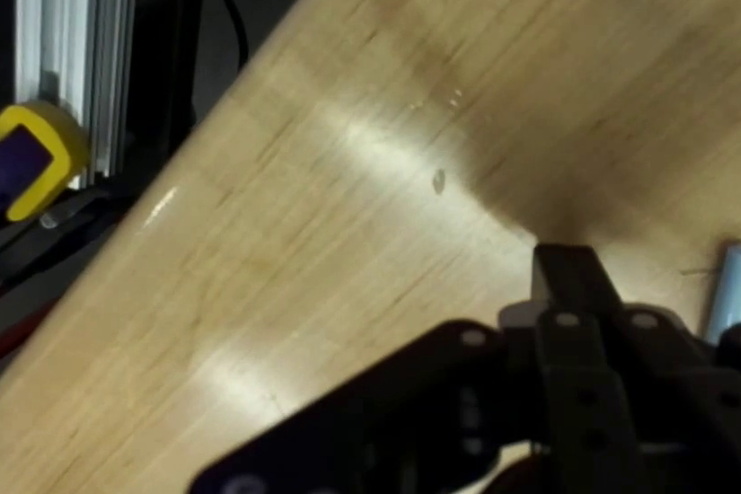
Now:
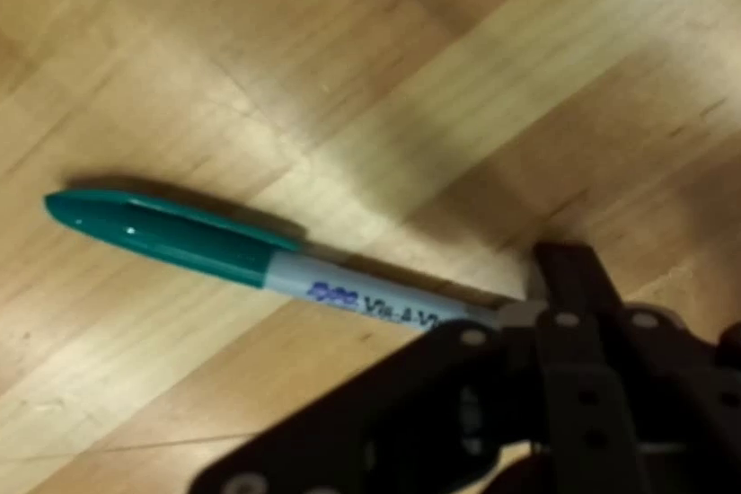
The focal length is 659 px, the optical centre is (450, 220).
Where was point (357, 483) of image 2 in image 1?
on the gripper
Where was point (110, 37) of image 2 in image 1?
hidden
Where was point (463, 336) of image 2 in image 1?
on the gripper
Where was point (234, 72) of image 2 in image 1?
hidden
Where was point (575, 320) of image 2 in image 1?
on the gripper
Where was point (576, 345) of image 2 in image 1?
on the gripper
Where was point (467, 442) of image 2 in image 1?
on the gripper
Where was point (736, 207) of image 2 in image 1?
out of view
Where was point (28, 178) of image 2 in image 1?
out of view
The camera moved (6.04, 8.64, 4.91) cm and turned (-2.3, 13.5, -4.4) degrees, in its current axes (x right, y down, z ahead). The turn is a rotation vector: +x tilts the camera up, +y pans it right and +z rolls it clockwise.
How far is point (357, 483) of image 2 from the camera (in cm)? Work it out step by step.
Match in image 1: it moves with the camera, so can't triangulate
Estimated depth ≈ 8.7 cm
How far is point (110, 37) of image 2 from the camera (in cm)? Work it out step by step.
Match in image 1: hidden, so can't triangulate
Estimated depth ≈ 14.5 cm
